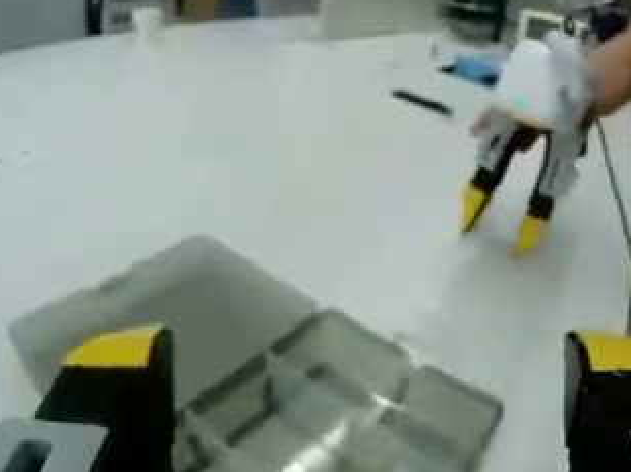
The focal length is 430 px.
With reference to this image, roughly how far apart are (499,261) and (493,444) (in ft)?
0.635

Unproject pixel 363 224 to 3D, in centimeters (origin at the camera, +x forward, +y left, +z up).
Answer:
(40.6, -4.5, 1.0)

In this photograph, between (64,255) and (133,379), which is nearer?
(133,379)

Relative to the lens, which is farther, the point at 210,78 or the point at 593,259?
the point at 210,78

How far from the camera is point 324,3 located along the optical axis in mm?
1020

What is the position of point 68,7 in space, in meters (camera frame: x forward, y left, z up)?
(0.970, 0.739, 0.605)

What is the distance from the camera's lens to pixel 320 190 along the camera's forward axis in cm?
44.8

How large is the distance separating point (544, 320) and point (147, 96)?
0.608m

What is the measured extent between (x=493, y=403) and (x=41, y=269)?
0.327 metres

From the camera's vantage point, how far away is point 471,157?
559 mm

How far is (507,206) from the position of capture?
1.504 ft

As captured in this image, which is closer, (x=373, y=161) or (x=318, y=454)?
(x=318, y=454)

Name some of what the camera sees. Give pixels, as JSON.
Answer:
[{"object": "clear plastic guide fixture", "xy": [304, 444]}]

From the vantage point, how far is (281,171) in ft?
1.544

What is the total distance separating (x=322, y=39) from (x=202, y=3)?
310.4 centimetres

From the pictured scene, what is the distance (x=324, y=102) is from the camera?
673 millimetres

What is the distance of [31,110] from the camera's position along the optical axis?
525mm

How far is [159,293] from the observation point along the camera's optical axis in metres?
0.289
